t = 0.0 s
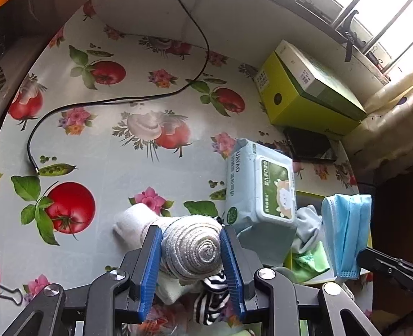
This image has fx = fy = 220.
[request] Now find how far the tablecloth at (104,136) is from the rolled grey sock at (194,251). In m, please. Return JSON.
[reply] {"answer_m": 0.250}
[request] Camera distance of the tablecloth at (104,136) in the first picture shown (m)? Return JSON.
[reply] {"answer_m": 0.296}
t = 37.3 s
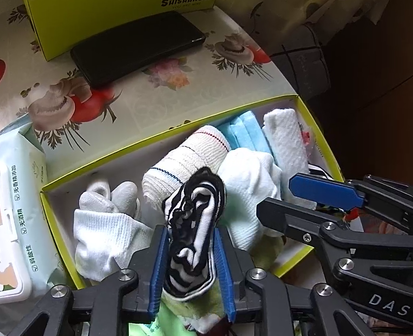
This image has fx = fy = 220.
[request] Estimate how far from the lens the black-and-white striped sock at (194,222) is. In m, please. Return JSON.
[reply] {"answer_m": 0.123}
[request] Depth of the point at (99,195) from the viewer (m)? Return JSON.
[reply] {"answer_m": 0.146}
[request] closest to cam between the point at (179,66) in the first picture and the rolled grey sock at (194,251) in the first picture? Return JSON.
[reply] {"answer": "rolled grey sock at (194,251) in the first picture"}
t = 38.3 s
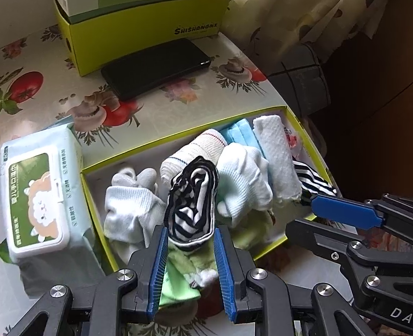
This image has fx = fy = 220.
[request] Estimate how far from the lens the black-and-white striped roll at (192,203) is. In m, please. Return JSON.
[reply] {"answer_m": 0.181}
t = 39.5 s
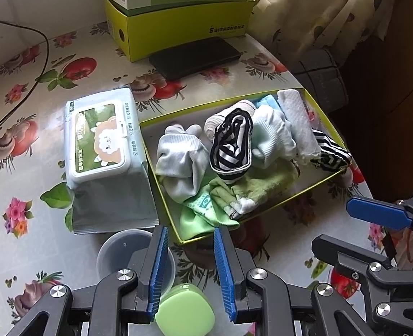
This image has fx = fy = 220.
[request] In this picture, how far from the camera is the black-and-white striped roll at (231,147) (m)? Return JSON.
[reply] {"answer_m": 0.226}
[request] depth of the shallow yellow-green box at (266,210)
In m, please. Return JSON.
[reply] {"answer_m": 0.238}
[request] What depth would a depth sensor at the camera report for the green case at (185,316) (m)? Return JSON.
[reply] {"answer_m": 0.157}
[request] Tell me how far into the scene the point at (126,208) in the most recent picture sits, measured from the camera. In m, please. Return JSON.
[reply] {"answer_m": 0.211}
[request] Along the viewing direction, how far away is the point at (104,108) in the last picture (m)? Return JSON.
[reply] {"answer_m": 0.224}
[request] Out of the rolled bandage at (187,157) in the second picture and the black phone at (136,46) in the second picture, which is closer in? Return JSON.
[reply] {"answer": "rolled bandage"}
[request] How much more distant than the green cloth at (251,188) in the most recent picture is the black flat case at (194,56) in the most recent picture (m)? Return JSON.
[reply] {"answer_m": 0.142}
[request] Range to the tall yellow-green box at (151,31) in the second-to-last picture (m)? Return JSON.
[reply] {"answer_m": 0.287}
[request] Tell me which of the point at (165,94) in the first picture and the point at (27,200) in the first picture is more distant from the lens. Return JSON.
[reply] {"answer": "point at (165,94) in the first picture"}
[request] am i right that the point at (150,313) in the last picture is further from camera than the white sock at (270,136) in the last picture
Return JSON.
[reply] {"answer": false}
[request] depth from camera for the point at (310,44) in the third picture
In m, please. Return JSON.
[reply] {"answer_m": 0.667}
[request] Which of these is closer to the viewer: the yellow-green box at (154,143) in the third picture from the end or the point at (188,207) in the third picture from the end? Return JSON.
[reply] {"answer": "point at (188,207) in the third picture from the end"}
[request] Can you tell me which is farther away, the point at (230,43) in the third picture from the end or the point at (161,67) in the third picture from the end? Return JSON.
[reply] {"answer": "point at (230,43) in the third picture from the end"}
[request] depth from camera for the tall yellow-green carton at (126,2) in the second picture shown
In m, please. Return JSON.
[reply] {"answer_m": 0.200}
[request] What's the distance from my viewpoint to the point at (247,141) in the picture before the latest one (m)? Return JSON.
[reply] {"answer_m": 0.255}
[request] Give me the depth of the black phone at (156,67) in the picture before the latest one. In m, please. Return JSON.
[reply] {"answer_m": 0.302}
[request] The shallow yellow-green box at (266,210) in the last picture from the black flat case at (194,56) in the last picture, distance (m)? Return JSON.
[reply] {"answer_m": 0.293}
